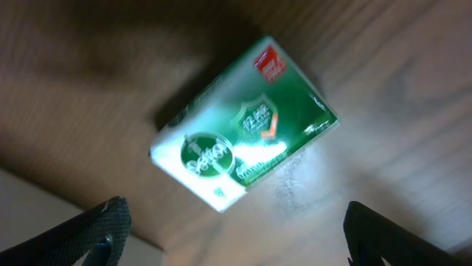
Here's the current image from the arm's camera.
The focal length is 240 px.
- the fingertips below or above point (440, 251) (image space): Above.
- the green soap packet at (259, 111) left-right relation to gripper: Right.
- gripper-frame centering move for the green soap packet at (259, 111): 12 mm right and 34 mm up.
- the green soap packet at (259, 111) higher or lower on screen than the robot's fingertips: Higher.
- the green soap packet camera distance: 110 mm.
